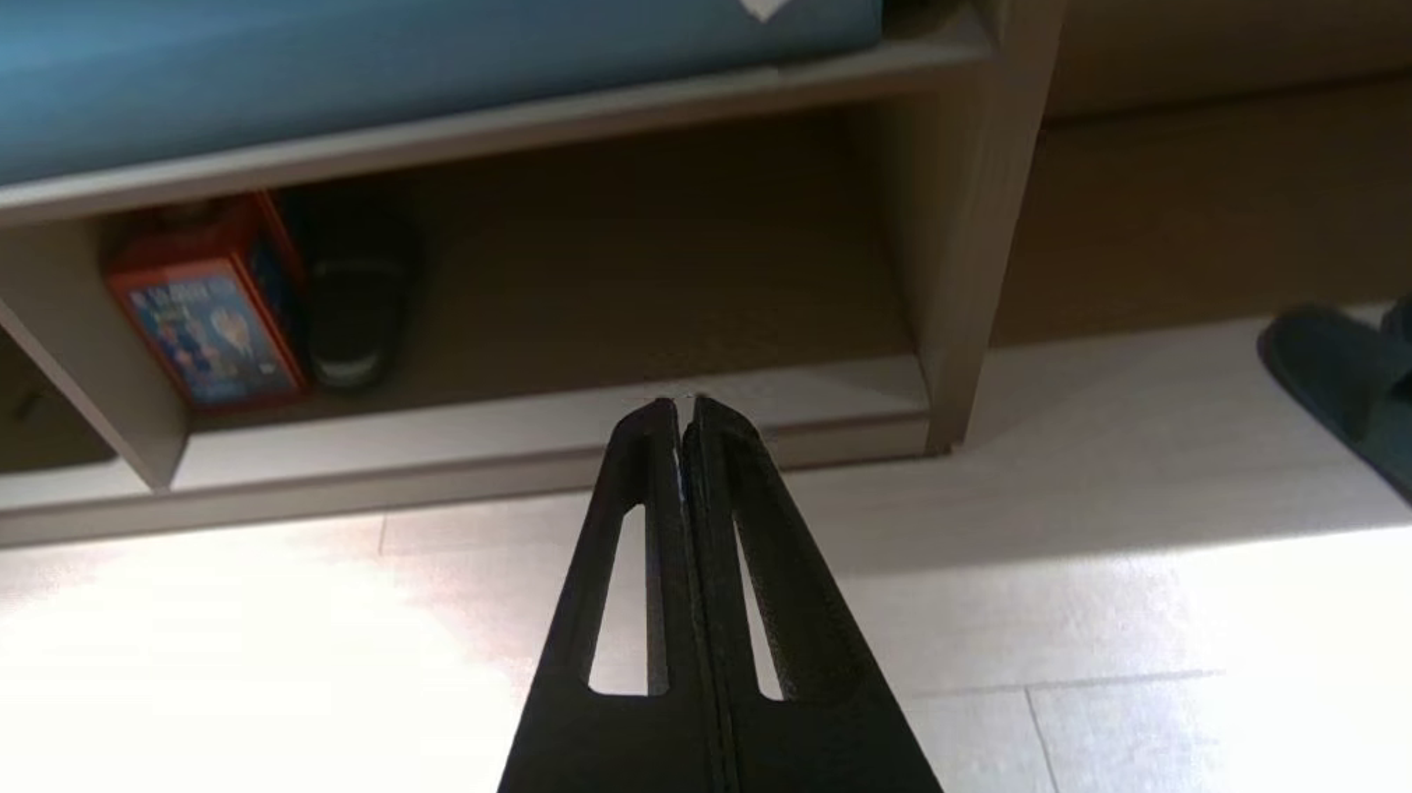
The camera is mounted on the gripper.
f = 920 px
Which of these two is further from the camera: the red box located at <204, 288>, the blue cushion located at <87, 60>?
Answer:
The red box
